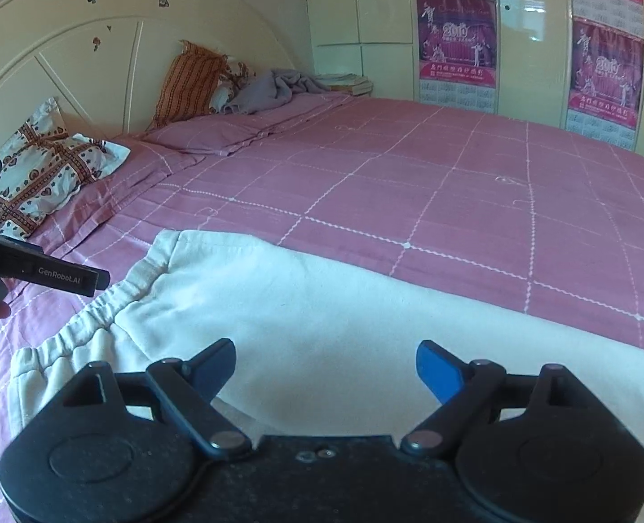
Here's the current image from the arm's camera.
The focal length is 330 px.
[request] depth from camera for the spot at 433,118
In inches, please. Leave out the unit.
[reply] 34.0
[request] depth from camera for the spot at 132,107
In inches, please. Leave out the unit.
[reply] 33.7
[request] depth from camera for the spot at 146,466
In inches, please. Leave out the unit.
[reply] 1.7
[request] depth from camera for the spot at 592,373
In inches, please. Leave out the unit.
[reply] 8.1
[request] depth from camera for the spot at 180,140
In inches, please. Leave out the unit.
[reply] 30.2
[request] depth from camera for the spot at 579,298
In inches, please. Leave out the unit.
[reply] 11.0
